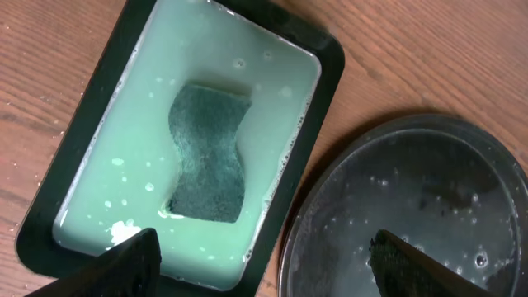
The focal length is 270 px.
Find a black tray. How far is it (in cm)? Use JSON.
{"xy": [50, 260], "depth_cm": 21.0}
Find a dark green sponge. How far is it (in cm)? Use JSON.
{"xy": [208, 110], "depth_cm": 22.8}
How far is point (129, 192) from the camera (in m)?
0.239
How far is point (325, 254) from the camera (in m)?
0.291
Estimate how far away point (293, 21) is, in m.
0.245
